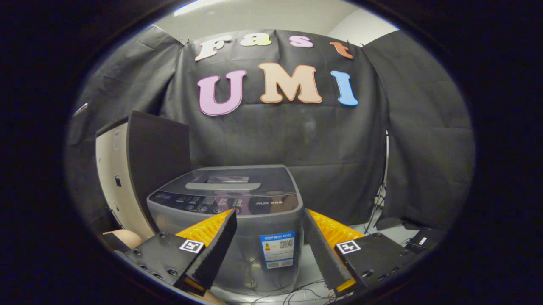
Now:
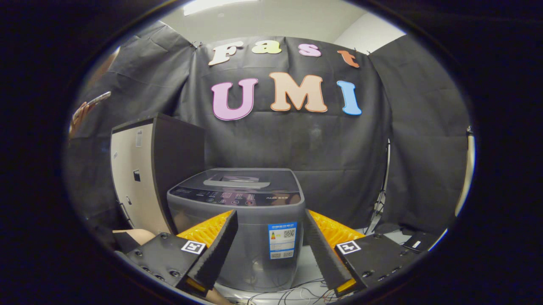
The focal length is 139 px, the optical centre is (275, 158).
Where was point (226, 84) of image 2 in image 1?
[213, 78]
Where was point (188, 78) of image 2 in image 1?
[174, 74]
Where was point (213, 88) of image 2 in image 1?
[199, 83]
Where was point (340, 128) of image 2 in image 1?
[336, 120]
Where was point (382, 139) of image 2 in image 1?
[380, 130]
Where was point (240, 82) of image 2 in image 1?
[227, 75]
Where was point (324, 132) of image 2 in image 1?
[319, 125]
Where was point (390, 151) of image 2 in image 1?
[389, 143]
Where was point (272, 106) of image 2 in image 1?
[262, 97]
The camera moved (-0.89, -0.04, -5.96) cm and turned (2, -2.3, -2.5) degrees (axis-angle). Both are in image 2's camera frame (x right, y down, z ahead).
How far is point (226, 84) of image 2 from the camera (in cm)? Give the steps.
In image 1: (213, 78)
Lens distortion: too large to triangulate
Depth by eye ≈ 70.4 cm
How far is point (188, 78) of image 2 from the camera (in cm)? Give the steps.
In image 1: (174, 74)
Lens distortion: too large to triangulate
Depth by eye ≈ 68.7 cm
